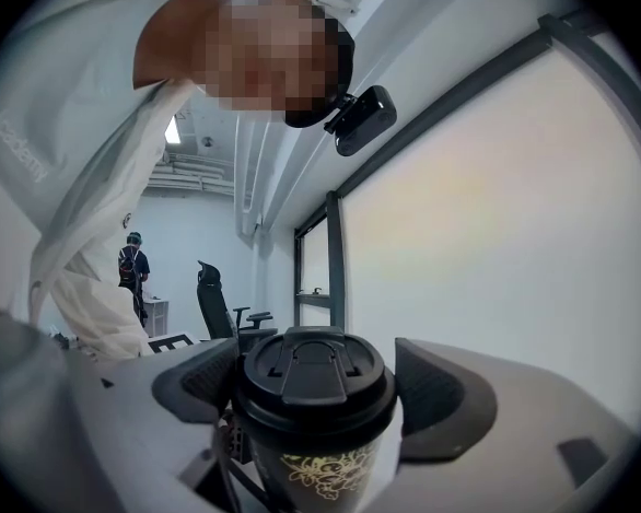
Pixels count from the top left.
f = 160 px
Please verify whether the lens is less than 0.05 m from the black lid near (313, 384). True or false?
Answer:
false
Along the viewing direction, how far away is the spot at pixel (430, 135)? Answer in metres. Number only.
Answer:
0.644
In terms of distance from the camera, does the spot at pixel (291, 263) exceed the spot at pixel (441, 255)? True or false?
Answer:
true
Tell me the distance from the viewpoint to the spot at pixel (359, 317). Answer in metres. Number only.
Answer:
1.047
